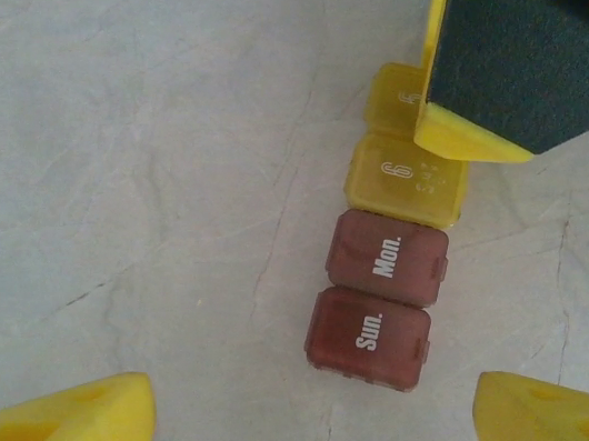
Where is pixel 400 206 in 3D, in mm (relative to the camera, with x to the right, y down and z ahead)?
(37, -5, 152)

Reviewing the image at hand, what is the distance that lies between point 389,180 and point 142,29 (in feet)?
0.454

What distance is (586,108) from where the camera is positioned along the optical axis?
106 mm

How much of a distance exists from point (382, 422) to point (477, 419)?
0.078 m

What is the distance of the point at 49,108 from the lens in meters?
0.202

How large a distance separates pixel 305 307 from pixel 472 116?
0.095 m

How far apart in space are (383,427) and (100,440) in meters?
0.118

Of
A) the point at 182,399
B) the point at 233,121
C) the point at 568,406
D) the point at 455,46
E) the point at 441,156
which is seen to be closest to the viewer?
the point at 568,406

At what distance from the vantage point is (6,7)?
0.216 m

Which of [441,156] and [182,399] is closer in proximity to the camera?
[441,156]

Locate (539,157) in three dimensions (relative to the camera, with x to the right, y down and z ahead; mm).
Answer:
(102, -26, 177)

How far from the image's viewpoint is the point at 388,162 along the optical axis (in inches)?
6.14

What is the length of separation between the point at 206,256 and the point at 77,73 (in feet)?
0.349

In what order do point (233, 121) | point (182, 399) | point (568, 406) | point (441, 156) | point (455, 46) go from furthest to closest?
point (233, 121)
point (182, 399)
point (441, 156)
point (455, 46)
point (568, 406)

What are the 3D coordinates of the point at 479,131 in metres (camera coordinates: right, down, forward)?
(0.052, -0.025, 0.120)

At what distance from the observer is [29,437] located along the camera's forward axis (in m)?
0.071

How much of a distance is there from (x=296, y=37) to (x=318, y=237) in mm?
92

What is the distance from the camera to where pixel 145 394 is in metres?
0.089

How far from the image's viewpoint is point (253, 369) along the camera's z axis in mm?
169

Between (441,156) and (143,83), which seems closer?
(441,156)

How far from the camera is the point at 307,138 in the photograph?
0.616 ft

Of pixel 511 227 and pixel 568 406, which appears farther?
pixel 511 227

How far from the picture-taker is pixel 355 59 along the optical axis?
194mm
